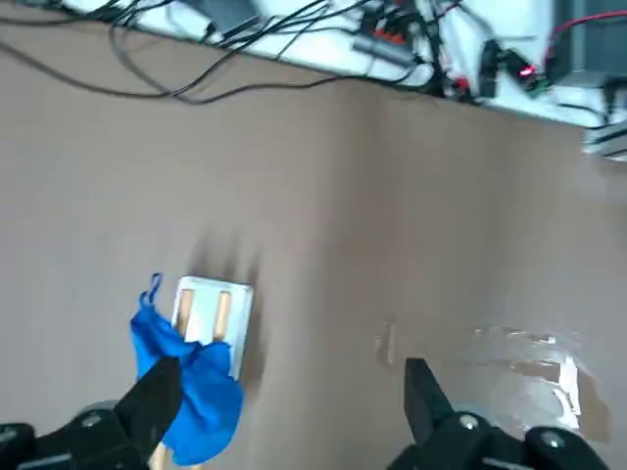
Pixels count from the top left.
> Work out whether, in its camera frame, the gripper shifts up or down to point straight at the rag at (x=191, y=387). Reply in plain English.
Shift down, then it points at the rag at (x=191, y=387).
> is the gripper right of the rag at (x=191, y=387)
yep
> Approach-axis distance from fingertips to the rag at (x=191, y=387), please. Reply in plain English.
Close to 23.2 cm.
